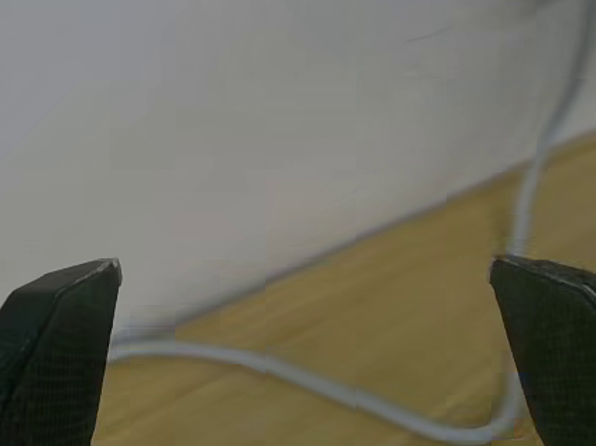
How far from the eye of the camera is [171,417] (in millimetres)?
267

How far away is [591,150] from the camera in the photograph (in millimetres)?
428

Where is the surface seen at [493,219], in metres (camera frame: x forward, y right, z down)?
(0.376, 0.129, -0.002)

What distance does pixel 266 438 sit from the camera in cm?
26.4

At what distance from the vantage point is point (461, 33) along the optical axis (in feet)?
0.94

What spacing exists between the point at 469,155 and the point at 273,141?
16.7 centimetres

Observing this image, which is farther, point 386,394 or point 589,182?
point 589,182

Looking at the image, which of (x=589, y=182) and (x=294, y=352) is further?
(x=589, y=182)

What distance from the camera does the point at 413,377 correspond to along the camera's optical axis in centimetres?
29.4

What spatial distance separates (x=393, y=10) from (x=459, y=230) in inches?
6.55

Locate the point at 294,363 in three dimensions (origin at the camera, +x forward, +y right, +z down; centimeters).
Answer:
(29.3, -0.2, 7.4)

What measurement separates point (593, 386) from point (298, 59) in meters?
0.19

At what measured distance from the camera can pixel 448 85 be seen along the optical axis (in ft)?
1.00

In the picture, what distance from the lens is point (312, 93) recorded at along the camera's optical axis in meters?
0.25

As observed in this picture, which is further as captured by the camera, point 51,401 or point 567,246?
point 567,246

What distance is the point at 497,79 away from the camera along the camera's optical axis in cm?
32.9

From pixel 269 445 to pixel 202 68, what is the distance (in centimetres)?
17.4

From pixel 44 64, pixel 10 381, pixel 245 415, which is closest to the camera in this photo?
pixel 10 381

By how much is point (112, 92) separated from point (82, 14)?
0.097ft

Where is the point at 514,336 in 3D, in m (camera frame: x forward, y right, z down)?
(0.098, 0.037, 0.020)

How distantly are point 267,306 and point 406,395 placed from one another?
0.09m

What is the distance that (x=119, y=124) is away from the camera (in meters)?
0.21

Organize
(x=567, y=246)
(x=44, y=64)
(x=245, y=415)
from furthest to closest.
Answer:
(x=567, y=246) → (x=245, y=415) → (x=44, y=64)
